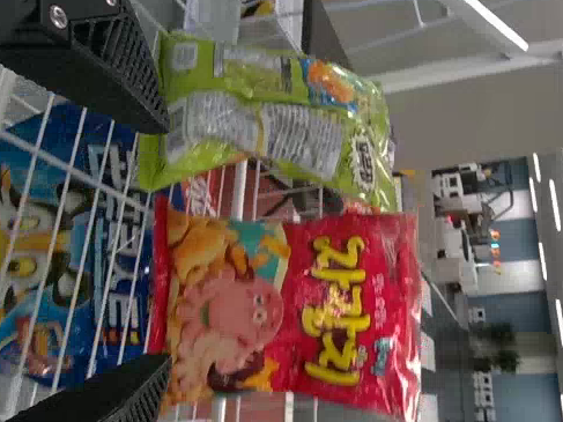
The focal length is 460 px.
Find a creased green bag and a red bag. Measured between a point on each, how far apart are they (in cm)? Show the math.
Creased green bag: at (293, 110), depth ≈ 36.1 cm
Red bag: at (305, 308), depth ≈ 33.8 cm
Difference in the image plane ≈ 15.4 cm
Depth difference = 36.1 − 33.8 = 2.3 cm
Distance = √(difference in the image plane² + depth difference²) = √(15.4² + 2.3²) = 15.6 cm
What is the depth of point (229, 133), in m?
0.34
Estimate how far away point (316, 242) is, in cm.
36.8
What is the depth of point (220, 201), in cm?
47.5
